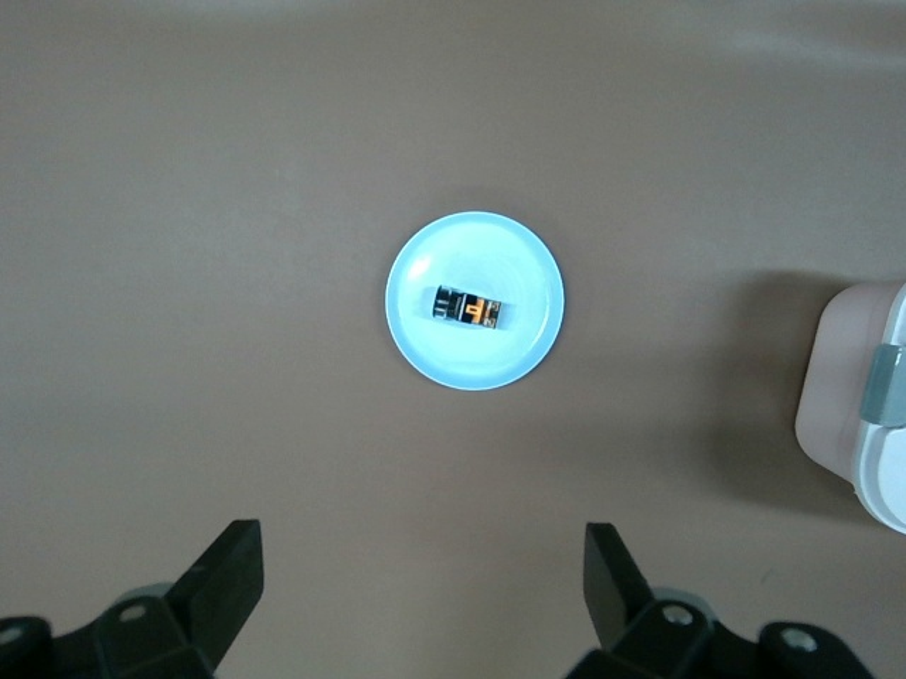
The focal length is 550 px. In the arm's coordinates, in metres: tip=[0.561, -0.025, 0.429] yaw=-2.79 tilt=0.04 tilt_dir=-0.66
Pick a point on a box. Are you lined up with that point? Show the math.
Box: pixel (867, 425)
Where the gripper would land: (456, 381)
Error right in the picture ≈ 0.337 m
Error up in the picture ≈ -0.023 m
Picture right, in the arm's axes = (cos(yaw), sin(yaw)) = (cos(-2.79), sin(-2.79)) = (-0.939, -0.344)
Picture up, in the arm's axes = (-sin(yaw), cos(yaw)) = (0.344, -0.939)
Move = error right × picture right + error up × picture up = 0.337 × (-0.939, -0.344) + (-0.023) × (0.344, -0.939) = (-0.324, -0.094) m
New position = tip + move = (0.561, -0.025) + (-0.324, -0.094) = (0.237, -0.119) m
Distance to move = √((-0.324)² + (-0.094)²) = 0.337 m
Lined up (within 0.02 m)? 0.337 ≥ 0.02, so no
